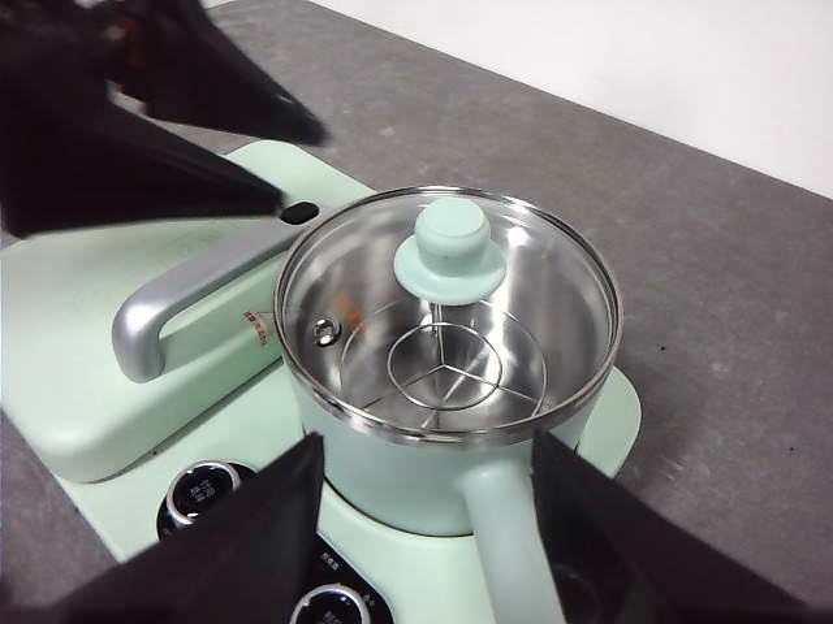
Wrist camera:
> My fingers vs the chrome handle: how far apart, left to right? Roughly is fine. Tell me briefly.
Best guess: 0.12 m to the left.
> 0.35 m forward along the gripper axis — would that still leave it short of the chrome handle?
No
